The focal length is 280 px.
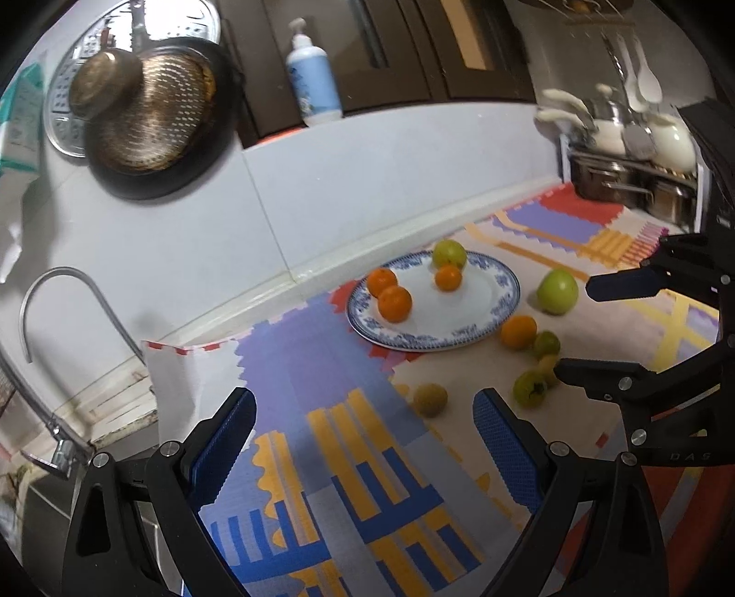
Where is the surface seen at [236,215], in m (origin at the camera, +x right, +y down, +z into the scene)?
(-0.169, -0.128, 0.332)

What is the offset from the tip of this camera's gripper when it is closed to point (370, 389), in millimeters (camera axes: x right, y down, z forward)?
(6, 38, 130)

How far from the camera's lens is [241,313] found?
378mm

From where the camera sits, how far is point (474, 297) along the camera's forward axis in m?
0.324

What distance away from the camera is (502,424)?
0.082 meters

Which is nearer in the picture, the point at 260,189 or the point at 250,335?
the point at 260,189

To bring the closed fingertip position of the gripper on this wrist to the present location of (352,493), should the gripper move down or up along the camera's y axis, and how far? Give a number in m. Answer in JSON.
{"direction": "down", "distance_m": 0.100}

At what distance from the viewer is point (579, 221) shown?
1.395 feet

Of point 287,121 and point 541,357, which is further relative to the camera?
point 287,121

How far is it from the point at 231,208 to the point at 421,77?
1.402 ft

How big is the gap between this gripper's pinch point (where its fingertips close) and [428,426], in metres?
0.111

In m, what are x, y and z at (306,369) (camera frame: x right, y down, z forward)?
(-0.065, 0.064, 0.306)

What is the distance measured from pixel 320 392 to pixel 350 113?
1.406ft

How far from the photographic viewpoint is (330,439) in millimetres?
225

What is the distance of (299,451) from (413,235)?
1.177ft

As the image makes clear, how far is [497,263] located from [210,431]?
379mm

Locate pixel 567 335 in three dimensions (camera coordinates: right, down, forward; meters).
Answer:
(0.208, 0.024, 0.234)

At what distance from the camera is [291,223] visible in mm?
370

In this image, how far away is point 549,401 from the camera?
189mm

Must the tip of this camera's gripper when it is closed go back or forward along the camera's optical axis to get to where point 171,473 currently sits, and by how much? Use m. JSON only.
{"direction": "back", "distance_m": 0.077}

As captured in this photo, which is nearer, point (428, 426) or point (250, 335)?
point (428, 426)

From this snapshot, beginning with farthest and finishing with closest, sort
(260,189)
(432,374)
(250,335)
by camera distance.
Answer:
(250,335), (260,189), (432,374)

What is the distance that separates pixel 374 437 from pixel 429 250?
1.063ft

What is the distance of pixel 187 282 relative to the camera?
33.7 centimetres

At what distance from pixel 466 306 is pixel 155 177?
0.404 metres

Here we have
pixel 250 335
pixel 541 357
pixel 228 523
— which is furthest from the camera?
pixel 250 335

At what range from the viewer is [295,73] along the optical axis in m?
0.283
